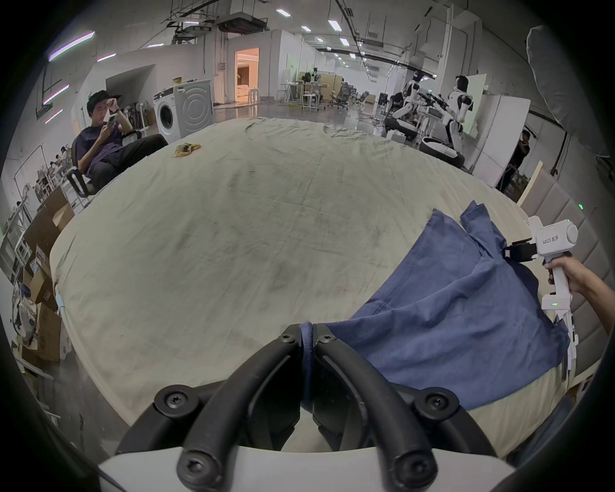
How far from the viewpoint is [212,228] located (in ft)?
0.824

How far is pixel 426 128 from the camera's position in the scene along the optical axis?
3.129 meters

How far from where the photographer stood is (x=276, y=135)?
576mm

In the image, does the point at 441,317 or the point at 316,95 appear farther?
the point at 316,95

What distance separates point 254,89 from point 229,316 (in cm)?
719.1

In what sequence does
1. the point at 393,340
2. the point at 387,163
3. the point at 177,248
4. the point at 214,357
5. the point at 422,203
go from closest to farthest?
the point at 214,357, the point at 393,340, the point at 177,248, the point at 422,203, the point at 387,163

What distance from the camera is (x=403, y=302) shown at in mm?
196

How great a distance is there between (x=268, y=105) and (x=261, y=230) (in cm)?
626.4

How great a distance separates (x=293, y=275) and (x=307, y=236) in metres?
0.067

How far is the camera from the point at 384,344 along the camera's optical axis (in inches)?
6.28

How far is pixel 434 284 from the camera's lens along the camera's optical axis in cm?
21.4

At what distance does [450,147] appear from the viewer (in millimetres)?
1944

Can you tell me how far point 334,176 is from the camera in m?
0.389

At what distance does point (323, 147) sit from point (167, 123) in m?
2.395

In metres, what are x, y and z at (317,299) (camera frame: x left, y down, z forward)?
(-0.010, 0.058, 0.196)

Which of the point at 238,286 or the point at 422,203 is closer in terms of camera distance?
the point at 238,286

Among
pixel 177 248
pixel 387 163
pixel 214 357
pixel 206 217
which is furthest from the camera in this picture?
pixel 387 163

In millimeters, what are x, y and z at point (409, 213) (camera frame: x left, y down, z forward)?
(-202, -66, 324)

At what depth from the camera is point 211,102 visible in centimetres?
166.9

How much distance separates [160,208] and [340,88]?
6.732 metres

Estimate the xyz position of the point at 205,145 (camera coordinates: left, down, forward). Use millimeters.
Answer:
(350, -347, 502)

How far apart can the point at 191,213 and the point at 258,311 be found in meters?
0.216

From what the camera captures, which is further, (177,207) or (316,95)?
(316,95)
